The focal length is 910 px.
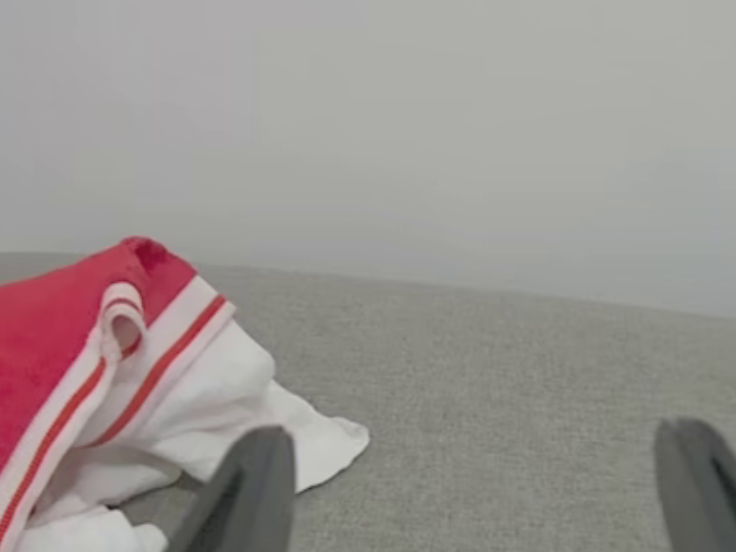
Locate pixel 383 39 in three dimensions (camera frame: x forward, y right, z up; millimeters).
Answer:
(557, 10, 141)

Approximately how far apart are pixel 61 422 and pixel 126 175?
37.9 centimetres

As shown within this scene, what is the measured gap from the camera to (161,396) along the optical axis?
11.58 inches

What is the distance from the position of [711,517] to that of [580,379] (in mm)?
311

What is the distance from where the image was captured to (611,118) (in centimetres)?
56.2

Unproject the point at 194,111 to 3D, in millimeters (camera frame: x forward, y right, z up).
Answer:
(592, -107, 102)

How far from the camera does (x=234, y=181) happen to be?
2.005 ft

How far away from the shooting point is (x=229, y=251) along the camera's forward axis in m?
0.635

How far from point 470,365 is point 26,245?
1.238 feet

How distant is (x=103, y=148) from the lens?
61.2cm

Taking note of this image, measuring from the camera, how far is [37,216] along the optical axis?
64.0 cm

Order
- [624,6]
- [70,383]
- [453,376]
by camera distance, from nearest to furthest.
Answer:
1. [70,383]
2. [453,376]
3. [624,6]

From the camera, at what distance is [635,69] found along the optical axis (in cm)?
54.6

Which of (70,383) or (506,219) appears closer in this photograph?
(70,383)

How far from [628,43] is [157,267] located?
349mm

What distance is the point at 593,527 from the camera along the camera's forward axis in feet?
1.001

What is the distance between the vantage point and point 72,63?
0.587 metres

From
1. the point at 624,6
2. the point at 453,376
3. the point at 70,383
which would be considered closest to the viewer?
the point at 70,383

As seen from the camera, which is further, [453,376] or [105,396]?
[453,376]

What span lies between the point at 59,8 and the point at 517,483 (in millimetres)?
411

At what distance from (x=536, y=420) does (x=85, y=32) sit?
379 mm

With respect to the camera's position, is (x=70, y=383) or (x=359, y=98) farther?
(x=359, y=98)

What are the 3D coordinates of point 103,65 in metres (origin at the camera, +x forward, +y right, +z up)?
(0.585, -0.159, 0.128)
